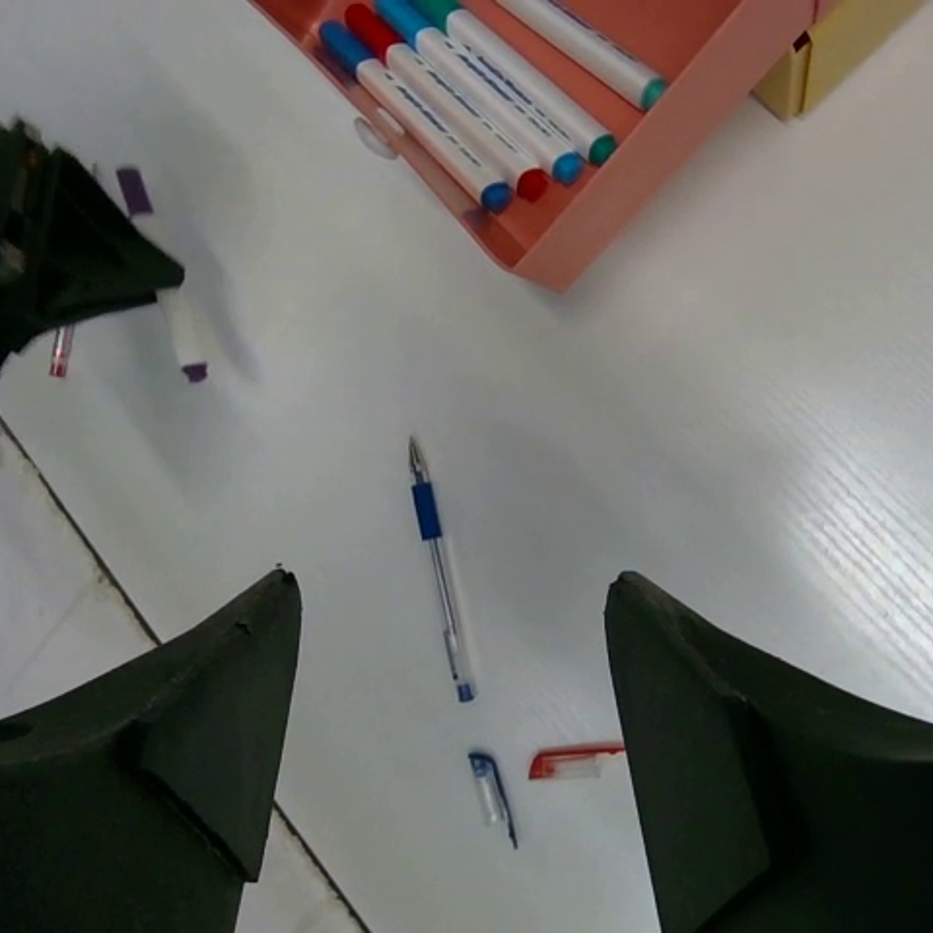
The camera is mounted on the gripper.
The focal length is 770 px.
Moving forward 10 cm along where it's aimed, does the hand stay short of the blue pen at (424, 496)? yes
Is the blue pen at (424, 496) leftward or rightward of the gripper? left
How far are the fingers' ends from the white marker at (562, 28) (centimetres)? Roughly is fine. 24 cm
